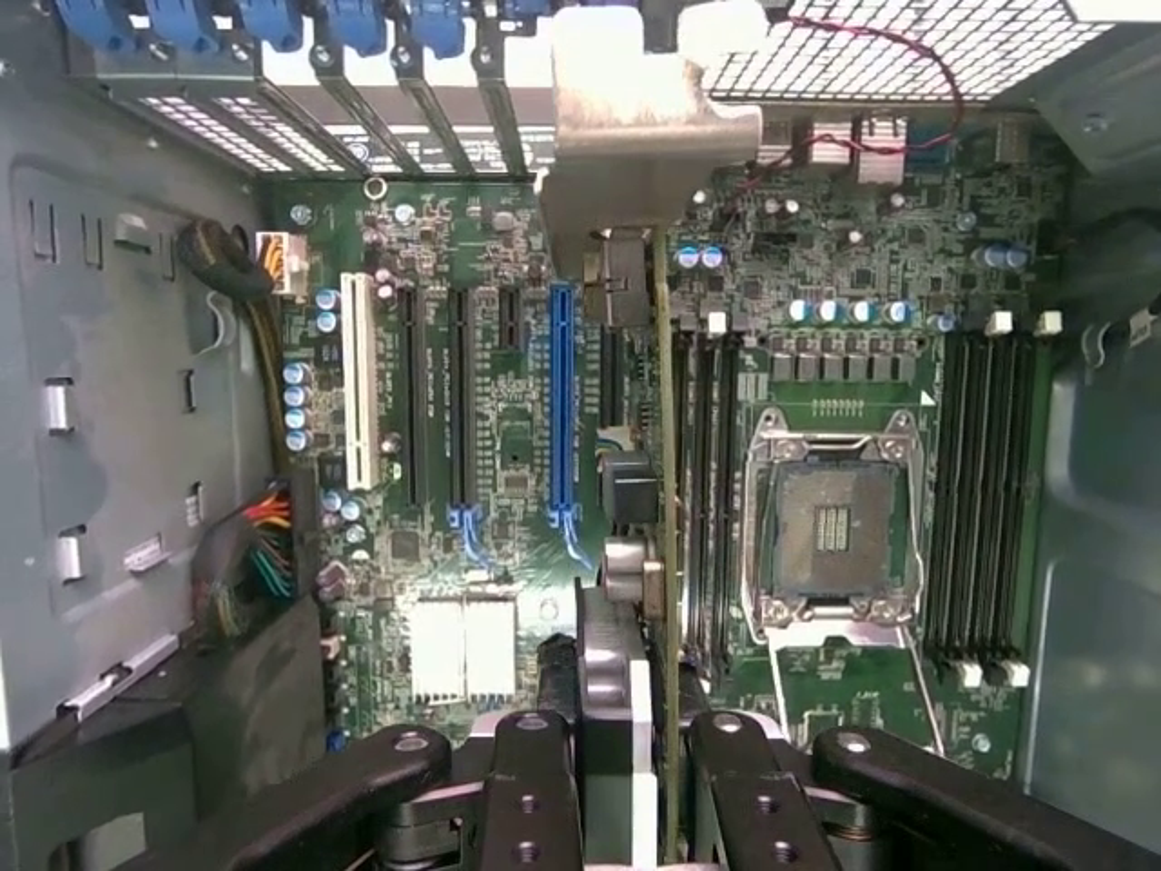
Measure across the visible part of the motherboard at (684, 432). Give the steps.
Physical size ≈ 31.8 cm
Edges: (285, 408), (1040, 454)
Apparent size = √((1040 − 285)² + (454 − 408)²) = 756 px
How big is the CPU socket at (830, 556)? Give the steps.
Physical size ≈ 8.6 cm
Edges: (829, 636), (833, 433)
Apparent size = √((833 − 829)² + (636 − 433)²) = 203 px
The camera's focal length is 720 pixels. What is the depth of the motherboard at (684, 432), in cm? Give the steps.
Distance = focal length × physical size ÷ apparent size = 720 × 31.8 ÷ 756 = 30.3 cm
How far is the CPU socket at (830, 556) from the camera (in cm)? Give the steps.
Distance = focal length × physical size ÷ apparent size = 720 × 8.6 ÷ 203 = 30.5 cm
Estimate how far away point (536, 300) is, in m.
0.292
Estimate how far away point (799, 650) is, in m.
0.310
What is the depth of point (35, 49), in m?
0.168
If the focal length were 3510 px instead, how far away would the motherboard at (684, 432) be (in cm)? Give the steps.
Distance = focal length × physical size ÷ apparent size = 3510 × 31.8 ÷ 756 = 147.6 cm
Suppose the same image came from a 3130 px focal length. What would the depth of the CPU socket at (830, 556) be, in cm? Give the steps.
Distance = focal length × physical size ÷ apparent size = 3130 × 8.6 ÷ 203 = 132.6 cm
